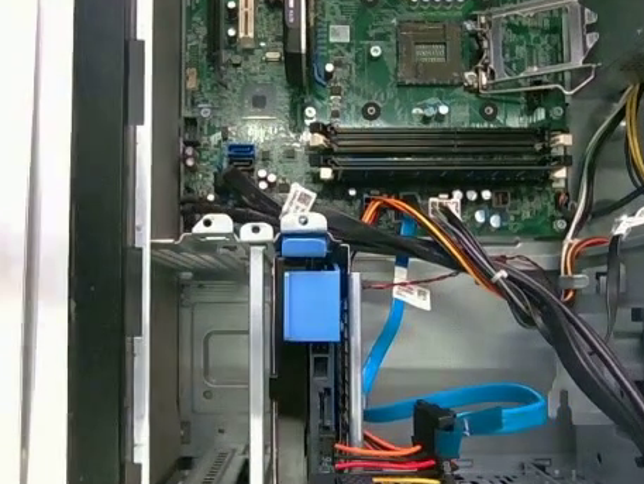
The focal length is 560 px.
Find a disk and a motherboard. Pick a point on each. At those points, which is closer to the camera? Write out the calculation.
Disk: pixel (312, 309), depth ~ 20.8 cm
Motherboard: pixel (417, 81), depth ~ 35.3 cm
Comparison: 20.8 < 35.3
Answer: disk
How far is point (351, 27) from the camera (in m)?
0.357
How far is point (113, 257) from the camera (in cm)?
19.3
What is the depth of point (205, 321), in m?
0.363
